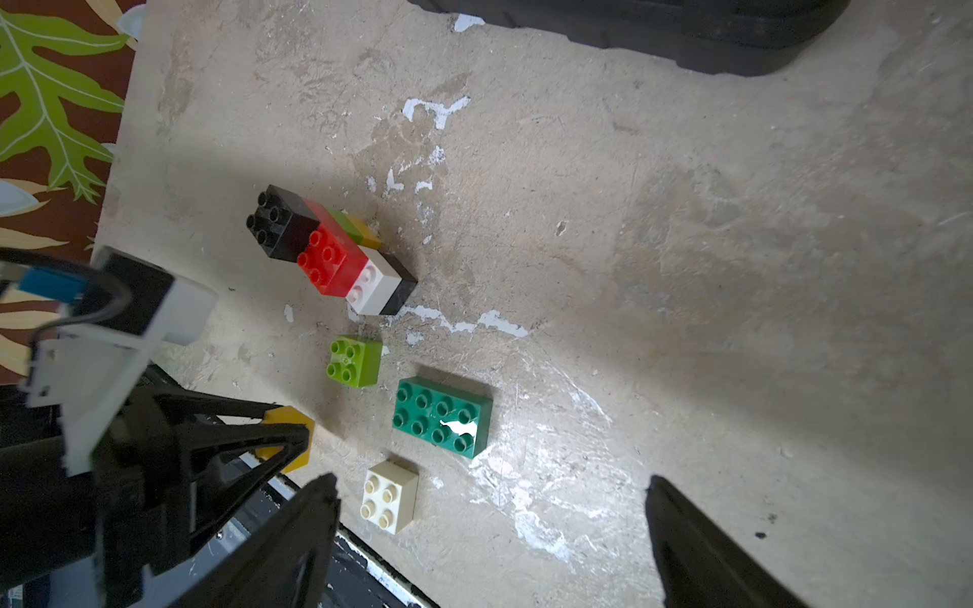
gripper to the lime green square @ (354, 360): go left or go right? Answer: left
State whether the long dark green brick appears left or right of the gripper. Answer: left
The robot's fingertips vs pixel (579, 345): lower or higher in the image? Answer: lower
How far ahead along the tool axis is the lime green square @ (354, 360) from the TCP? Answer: 5.7 inches
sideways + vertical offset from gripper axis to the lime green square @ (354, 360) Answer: 3.8 inches to the left, then 2.4 inches down
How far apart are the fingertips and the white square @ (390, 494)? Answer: 6.4 inches
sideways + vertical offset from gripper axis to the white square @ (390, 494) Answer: 2.5 inches to the left, then 4.8 inches down
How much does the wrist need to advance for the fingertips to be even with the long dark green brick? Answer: 3.9 inches
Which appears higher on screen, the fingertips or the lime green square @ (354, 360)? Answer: the lime green square @ (354, 360)
